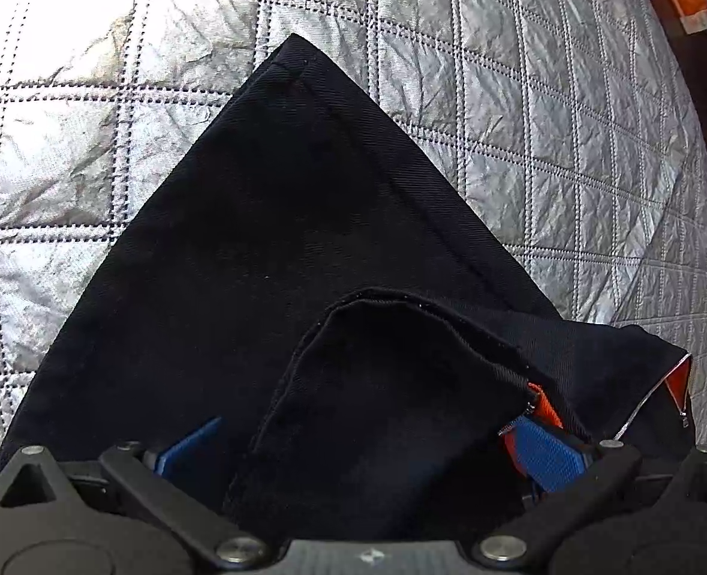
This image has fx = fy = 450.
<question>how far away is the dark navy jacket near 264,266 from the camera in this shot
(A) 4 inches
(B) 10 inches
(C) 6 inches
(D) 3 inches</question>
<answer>C</answer>
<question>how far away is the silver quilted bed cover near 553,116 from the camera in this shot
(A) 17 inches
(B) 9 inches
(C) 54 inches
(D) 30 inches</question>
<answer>B</answer>
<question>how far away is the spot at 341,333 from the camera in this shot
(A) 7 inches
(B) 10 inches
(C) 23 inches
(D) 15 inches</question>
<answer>A</answer>
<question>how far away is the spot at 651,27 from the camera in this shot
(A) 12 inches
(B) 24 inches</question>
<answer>A</answer>
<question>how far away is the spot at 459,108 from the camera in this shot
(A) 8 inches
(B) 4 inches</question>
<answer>A</answer>
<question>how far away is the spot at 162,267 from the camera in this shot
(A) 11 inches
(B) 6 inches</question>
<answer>B</answer>
